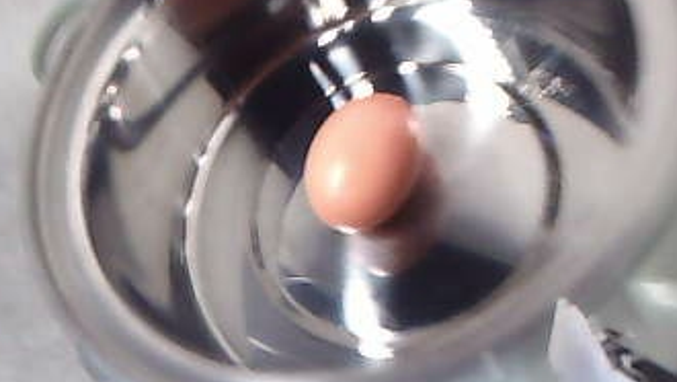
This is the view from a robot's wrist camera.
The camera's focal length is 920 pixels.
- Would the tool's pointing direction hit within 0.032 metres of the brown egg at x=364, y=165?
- Nope
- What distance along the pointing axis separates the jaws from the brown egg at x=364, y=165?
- 20.5 centimetres
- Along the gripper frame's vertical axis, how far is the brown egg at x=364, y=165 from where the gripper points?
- Down by 5.1 centimetres
